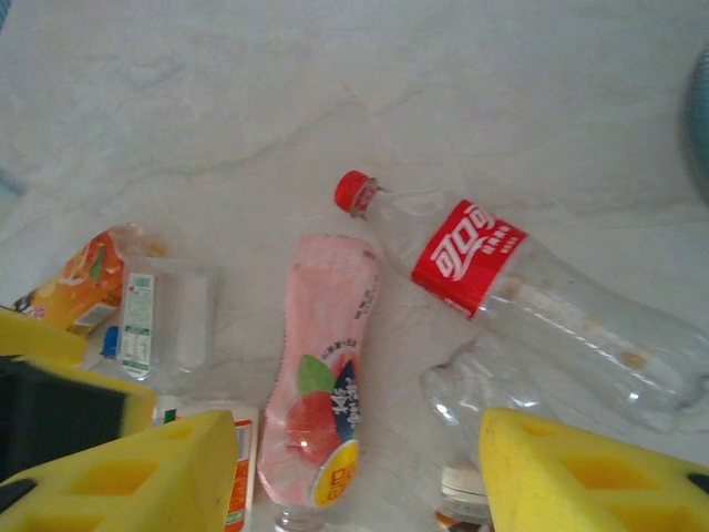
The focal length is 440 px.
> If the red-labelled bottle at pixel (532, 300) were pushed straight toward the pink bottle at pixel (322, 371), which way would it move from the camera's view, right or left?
Left
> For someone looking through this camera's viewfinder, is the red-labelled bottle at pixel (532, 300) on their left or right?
Right
